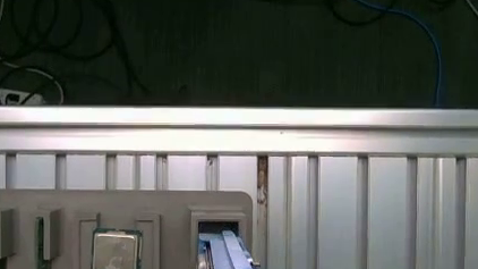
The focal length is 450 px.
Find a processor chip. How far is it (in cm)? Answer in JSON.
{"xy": [117, 248], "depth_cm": 33.4}
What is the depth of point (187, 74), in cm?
119.1
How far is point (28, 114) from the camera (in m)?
0.352
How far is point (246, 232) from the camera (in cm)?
34.6
